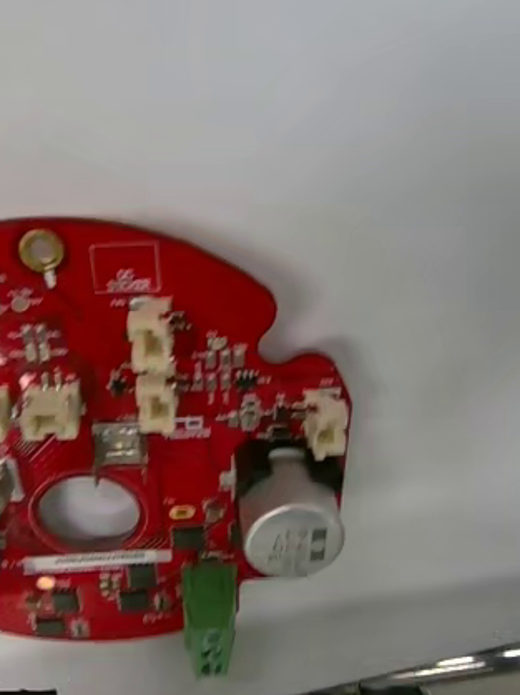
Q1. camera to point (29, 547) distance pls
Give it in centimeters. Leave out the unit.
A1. 11.5

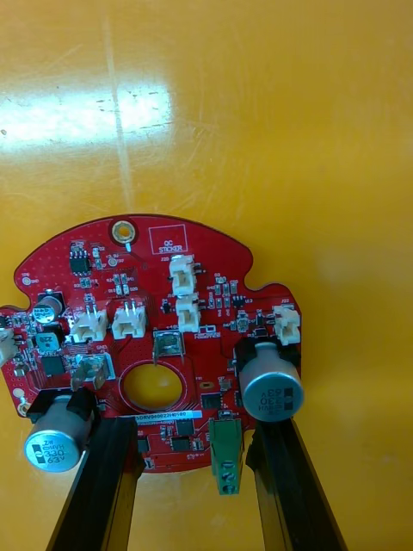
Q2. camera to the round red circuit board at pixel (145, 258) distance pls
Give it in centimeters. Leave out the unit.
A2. 9.4

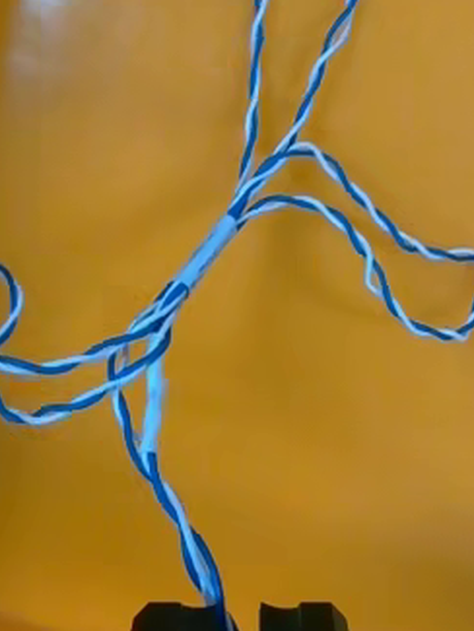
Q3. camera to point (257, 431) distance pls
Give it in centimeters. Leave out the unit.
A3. 18.0

